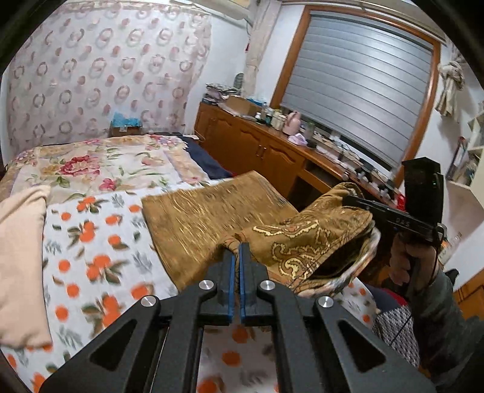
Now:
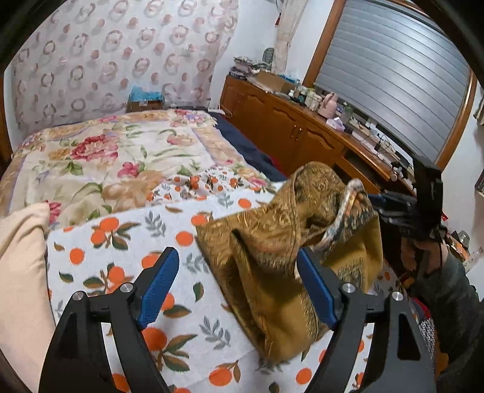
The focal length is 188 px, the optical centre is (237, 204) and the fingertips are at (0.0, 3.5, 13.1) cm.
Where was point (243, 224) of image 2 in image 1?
[172, 200]
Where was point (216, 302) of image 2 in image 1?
[147, 244]
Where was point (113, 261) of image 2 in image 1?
[88, 218]
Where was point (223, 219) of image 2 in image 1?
[159, 196]
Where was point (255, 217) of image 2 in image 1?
[182, 196]
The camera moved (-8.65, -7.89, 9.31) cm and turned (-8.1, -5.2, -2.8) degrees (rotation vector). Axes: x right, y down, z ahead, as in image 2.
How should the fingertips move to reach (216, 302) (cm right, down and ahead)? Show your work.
Same point in image 1: (147, 244)
Lens distortion: large, but it has little effect on this depth
Corrected for the turn = (147, 244) rotated by (8.1, 5.2, 2.8) degrees = (167, 212)
Parallax in y = 212 - 302 = -90 px
Pixels from centre = 212 - 204 = 8 px
Depth = (focal length * move down - pixels from centre * move ahead) / parallax = (188 * (-7.89) - 8 * 9.31) / (-90) = (-1483.32 - 74.48) / (-90) = -1557.8 / (-90) = 17.3 cm
Right of the camera: about -2.1 cm
Down from the camera: about 10.1 cm
From the fingertips = (right, down, depth) - fingertips = (-2.1, 10.1, 17.3) - (0.0, 3.5, 13.1) = (-2.1, 6.6, 4.2) cm
If I closed now, would that point be between the fingertips? no
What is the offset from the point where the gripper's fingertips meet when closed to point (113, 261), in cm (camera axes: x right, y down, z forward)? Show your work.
Same point in image 1: (88, 218)
Lens distortion: too large to triangulate
Estimated depth: about 15.5 cm
Right of the camera: about -12.7 cm
Down from the camera: about 5.9 cm
From the fingertips = (right, down, depth) - fingertips = (-12.7, 5.9, 15.5) - (0.0, 3.5, 13.1) = (-12.7, 2.4, 2.4) cm
If I closed now, would that point be between the fingertips? no
